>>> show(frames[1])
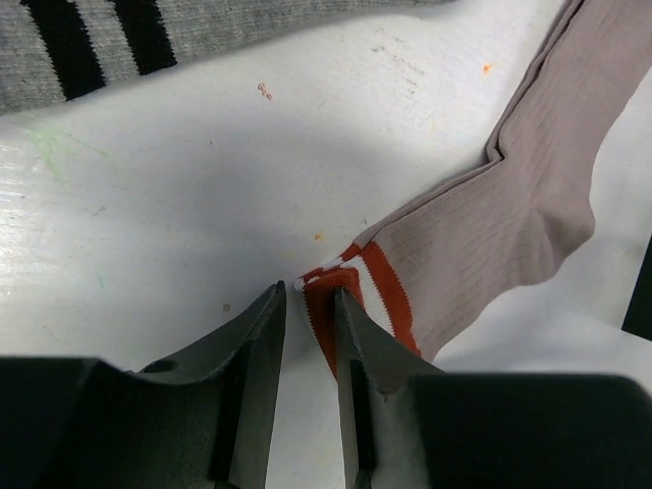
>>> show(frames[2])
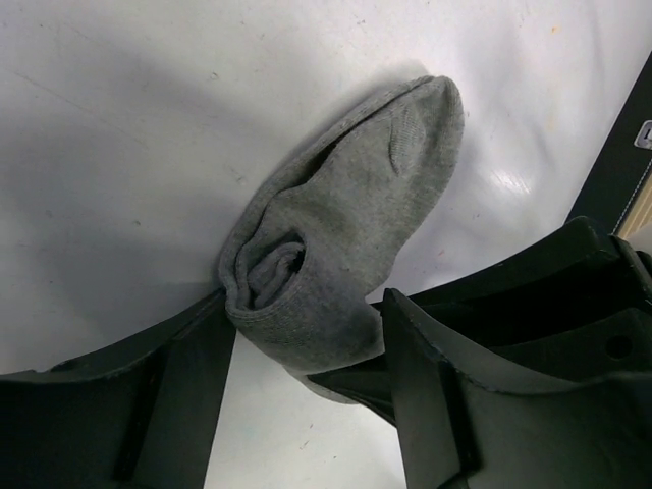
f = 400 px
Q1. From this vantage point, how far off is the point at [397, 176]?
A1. 17.1 centimeters

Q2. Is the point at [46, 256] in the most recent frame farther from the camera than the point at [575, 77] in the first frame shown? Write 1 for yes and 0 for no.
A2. 0

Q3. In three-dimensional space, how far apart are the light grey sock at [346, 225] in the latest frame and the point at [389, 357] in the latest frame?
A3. 5.7 centimeters

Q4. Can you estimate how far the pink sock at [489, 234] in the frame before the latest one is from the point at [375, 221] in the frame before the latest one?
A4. 7.1 centimeters

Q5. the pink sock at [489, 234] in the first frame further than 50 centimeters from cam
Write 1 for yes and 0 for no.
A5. 0

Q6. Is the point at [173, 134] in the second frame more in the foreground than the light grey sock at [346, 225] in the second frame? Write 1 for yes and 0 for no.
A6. 1

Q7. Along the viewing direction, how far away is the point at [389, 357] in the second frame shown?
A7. 13.0 centimeters

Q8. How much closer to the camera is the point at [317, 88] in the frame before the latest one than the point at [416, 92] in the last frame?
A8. 2.1 centimeters

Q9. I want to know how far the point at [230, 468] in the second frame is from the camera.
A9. 19.7 centimeters

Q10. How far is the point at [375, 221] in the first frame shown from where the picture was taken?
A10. 16.8 centimeters

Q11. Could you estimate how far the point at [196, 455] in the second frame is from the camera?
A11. 10.5 centimeters

